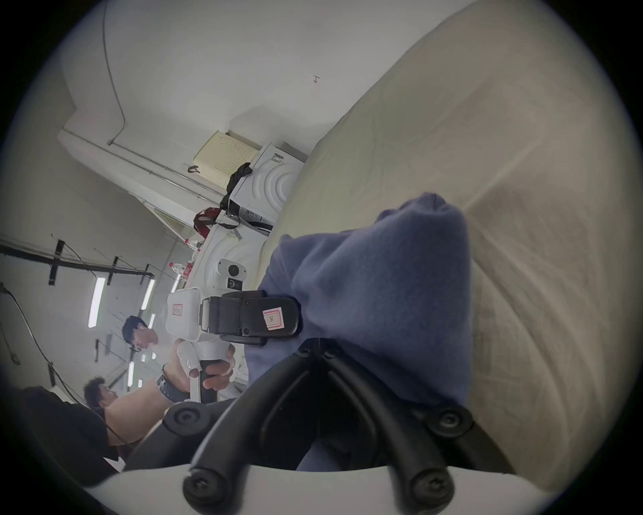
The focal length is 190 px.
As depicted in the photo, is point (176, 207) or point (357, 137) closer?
point (357, 137)

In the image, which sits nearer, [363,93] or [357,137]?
[357,137]

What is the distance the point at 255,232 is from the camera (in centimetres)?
110.7

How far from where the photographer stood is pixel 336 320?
0.106 meters

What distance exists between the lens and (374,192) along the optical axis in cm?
20.0

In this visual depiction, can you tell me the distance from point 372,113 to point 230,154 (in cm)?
135.5

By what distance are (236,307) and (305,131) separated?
1400 millimetres

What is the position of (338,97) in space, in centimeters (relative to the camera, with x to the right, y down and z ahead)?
(9.9, -93.4, 84.7)

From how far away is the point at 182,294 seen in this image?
0.623 ft

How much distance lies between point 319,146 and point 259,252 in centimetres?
69.8

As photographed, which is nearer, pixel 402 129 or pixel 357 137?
pixel 402 129

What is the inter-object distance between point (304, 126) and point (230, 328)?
4.578ft

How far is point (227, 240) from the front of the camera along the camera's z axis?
102.6cm

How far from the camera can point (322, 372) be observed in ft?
0.264

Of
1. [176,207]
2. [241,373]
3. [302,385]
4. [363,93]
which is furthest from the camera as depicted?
[176,207]

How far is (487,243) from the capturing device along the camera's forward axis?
7.3cm

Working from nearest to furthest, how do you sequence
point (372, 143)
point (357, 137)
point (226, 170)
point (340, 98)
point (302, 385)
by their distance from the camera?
point (302, 385) → point (372, 143) → point (357, 137) → point (340, 98) → point (226, 170)

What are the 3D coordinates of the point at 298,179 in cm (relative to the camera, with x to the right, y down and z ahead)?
(-13.0, -44.3, 101.0)

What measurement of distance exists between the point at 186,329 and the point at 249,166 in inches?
48.20

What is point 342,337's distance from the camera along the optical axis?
10.1 centimetres

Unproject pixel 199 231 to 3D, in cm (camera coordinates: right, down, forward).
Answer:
(-72.9, -15.5, 97.9)

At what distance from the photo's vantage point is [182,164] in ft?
5.379

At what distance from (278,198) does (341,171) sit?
937 mm
